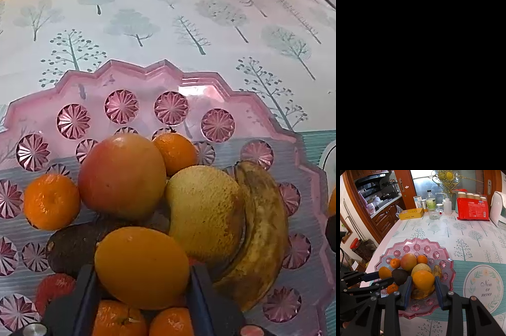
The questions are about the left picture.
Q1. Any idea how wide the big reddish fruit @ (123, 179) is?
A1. About 0.060 m

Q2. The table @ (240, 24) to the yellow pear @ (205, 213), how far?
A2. About 0.370 m

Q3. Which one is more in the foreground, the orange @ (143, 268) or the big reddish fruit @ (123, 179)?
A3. The orange

